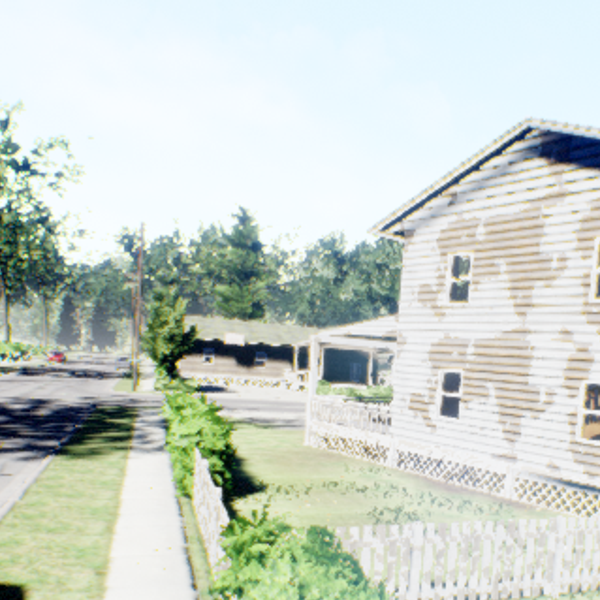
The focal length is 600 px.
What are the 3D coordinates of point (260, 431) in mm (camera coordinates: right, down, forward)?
(-1686, 6009, 27364)

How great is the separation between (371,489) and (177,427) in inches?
211

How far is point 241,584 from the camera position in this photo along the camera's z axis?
4683 millimetres

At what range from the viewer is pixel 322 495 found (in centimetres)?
1504

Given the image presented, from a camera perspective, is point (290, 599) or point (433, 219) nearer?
point (290, 599)

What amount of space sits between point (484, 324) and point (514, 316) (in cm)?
108

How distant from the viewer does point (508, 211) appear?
1676 cm

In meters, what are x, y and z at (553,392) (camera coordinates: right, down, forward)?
(6.59, 2.34, 14.61)

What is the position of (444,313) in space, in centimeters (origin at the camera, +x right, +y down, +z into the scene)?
(450, 42, 1833)

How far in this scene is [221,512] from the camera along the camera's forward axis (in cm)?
872

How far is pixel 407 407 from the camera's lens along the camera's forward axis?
19.2 meters

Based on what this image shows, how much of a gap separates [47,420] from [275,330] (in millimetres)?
39701

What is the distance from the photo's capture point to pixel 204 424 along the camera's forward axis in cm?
1435

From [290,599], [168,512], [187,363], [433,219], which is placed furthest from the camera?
[187,363]

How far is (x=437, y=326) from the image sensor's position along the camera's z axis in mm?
18520

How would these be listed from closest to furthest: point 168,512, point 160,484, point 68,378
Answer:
point 168,512 < point 160,484 < point 68,378

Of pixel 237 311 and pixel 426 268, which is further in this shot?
pixel 237 311

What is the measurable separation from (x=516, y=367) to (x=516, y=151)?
19.7 ft

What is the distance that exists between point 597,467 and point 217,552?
951 centimetres

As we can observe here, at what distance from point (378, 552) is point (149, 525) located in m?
5.57

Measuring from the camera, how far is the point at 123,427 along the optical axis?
83.8ft

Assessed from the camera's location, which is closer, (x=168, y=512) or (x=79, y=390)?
(x=168, y=512)

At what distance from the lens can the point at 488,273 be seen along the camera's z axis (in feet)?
56.0
